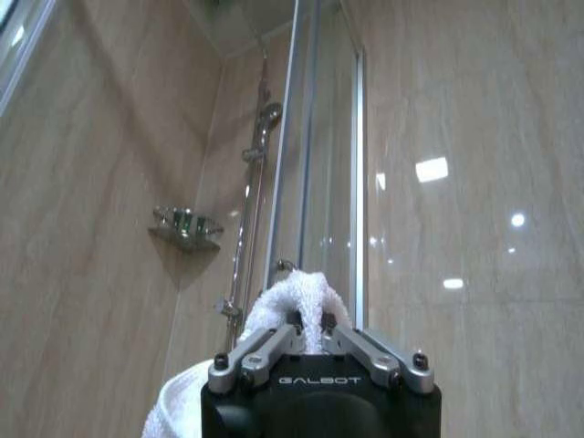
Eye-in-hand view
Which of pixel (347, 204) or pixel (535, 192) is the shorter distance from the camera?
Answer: Pixel (535, 192).
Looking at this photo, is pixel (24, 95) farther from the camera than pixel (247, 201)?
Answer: No.
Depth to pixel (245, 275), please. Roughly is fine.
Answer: 1.18 metres.
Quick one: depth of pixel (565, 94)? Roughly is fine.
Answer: 0.76 metres.
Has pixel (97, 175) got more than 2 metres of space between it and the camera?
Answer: No.
